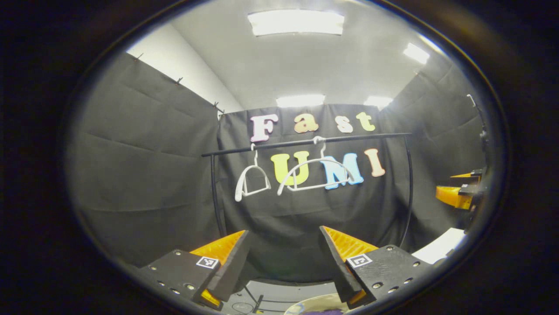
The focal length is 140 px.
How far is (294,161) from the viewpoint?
1.190 metres

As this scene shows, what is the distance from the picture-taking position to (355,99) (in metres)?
2.757

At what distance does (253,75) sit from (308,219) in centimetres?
265.4

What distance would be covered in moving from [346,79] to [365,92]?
65.8 cm

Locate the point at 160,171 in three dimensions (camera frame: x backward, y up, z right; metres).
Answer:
(-0.646, -0.091, -0.766)

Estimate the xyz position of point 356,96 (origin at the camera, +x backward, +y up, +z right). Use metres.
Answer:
(-2.654, 1.683, 1.823)

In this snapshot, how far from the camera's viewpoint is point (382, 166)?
0.988 m

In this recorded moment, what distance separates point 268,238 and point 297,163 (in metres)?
0.738

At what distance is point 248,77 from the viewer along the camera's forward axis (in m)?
2.151

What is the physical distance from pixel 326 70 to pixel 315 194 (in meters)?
2.503

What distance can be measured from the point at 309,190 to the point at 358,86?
282.1cm

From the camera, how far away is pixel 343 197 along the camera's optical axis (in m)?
0.974

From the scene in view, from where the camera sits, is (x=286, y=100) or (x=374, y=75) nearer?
(x=374, y=75)

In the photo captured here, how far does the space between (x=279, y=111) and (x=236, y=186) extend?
941 mm

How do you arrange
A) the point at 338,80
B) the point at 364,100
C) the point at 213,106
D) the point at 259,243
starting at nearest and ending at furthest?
the point at 259,243, the point at 213,106, the point at 338,80, the point at 364,100

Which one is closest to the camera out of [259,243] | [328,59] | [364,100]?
[259,243]

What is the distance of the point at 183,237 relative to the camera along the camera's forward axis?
2.076 ft

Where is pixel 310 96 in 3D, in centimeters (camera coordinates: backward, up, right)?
(-293.1, 166.0, 72.1)

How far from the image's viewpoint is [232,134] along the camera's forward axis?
52.18 inches

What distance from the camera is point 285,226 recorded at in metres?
0.950

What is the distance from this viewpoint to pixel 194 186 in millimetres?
908

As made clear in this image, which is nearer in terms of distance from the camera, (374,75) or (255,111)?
(255,111)

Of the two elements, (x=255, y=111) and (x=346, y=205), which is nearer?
(x=346, y=205)
